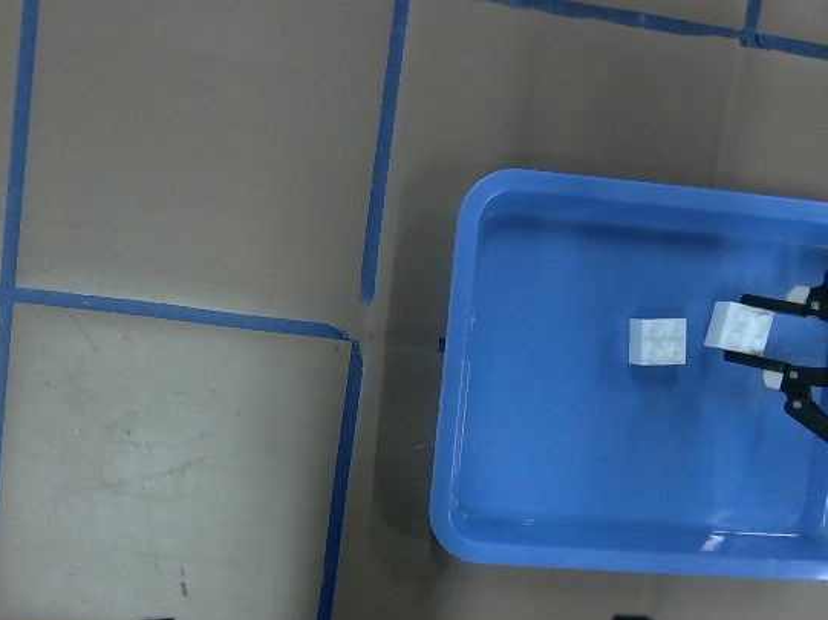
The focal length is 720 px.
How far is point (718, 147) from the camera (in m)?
0.48
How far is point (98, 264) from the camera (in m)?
0.47
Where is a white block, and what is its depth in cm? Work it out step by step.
Pixel: (655, 340)
Edge pixels: (629, 342), (684, 342)
Apparent span = 684 − 629 = 55 px
Physical span ≈ 3.5 cm
Depth = focal length × physical span / apparent span = 720 × 3.5 / 55 = 45.8 cm
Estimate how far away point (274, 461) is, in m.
0.49
